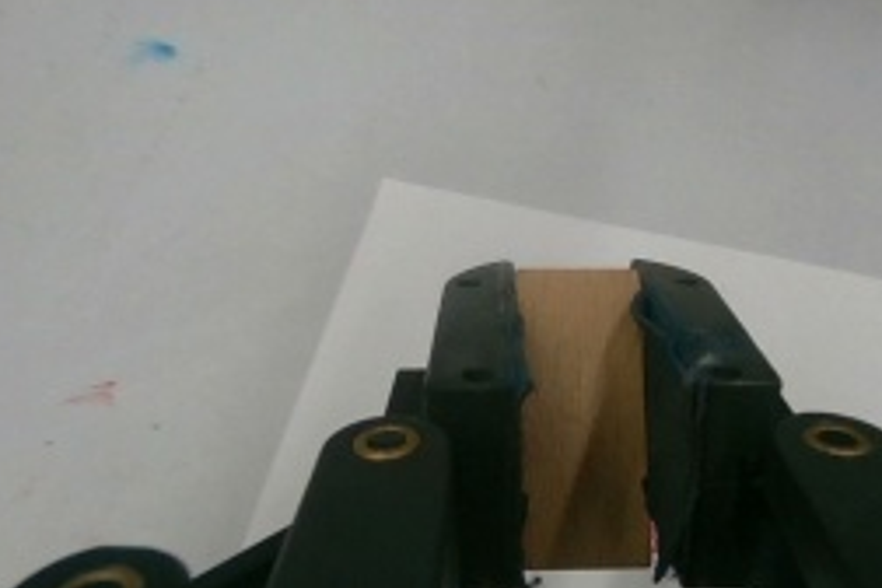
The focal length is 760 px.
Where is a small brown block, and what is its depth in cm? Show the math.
Pixel: (586, 418)
Edge pixels: (580, 270), (588, 567)
Apparent size = √((588 - 580)² + (567 - 270)²) = 297 px
Actual size ≈ 4.2 cm
Depth = focal length × actual size / apparent size = 760 × 4.2 / 297 = 10.7 cm
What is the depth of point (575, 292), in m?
0.109
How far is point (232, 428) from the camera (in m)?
0.162
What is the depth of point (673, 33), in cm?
19.0
